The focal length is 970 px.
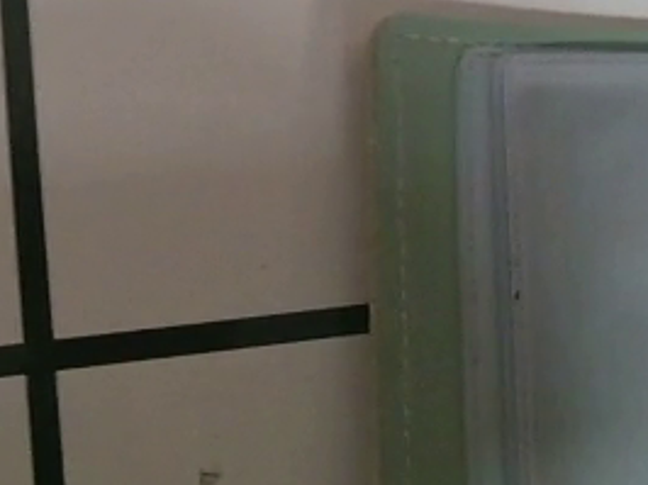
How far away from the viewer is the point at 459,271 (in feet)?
0.451

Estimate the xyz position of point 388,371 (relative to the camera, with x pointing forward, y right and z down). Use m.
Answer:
(0.135, 0.009, 0.017)

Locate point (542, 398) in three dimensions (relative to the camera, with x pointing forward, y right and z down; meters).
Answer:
(0.139, 0.031, 0.022)

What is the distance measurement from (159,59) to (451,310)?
0.053 m

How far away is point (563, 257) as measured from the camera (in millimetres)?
141

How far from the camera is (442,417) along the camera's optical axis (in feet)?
0.446

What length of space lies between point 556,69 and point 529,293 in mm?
33

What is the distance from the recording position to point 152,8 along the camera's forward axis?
0.426ft

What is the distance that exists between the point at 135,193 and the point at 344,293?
3.2cm

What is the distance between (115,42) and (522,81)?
5.9cm

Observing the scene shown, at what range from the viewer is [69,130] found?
0.127 m

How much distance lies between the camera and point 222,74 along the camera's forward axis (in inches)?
5.18

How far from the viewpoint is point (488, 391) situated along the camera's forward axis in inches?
5.42

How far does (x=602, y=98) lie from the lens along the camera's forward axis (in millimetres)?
143

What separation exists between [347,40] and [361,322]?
0.130ft

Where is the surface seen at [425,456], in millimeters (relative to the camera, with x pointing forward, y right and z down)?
(135, 14, 29)

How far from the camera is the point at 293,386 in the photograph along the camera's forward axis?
132mm

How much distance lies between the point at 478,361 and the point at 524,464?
0.61 inches
